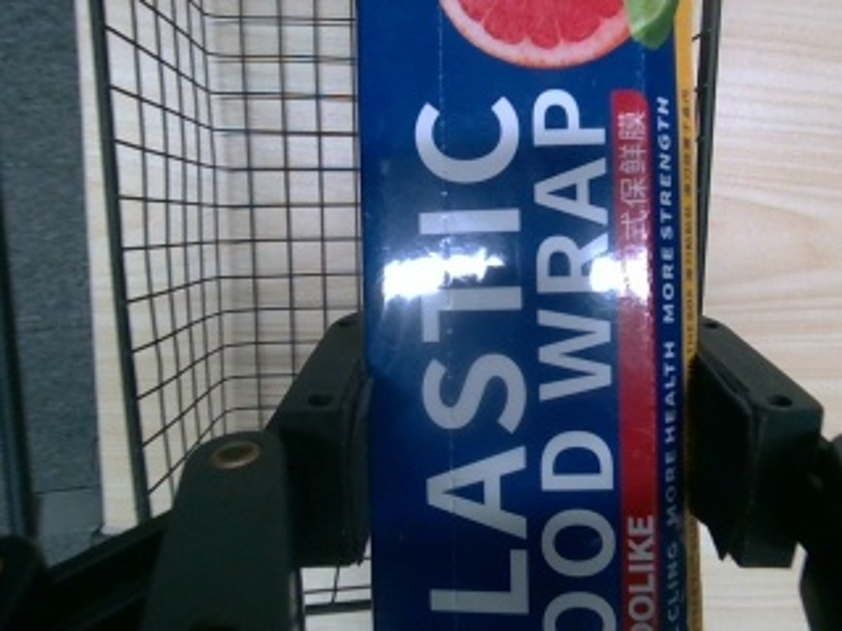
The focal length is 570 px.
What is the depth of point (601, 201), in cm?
7.9
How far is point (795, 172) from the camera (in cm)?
23.1
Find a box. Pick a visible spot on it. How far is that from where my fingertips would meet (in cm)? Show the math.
Where the fingertips would meet: at (514, 353), depth ≈ 11.4 cm
Box: at (530, 109), depth ≈ 7.8 cm
Ahead = object depth - fingertip depth = 7.8 - 11.4 = -3.6 cm
Right of the fingertips ≈ -0.1 cm
Down from the fingertips ≈ -3.6 cm
Distance = √(ahead² + right² + down²) = √((-3.6)² + (-0.1)² + (-3.6)²) = 5.1 cm
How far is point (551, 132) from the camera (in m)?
0.079
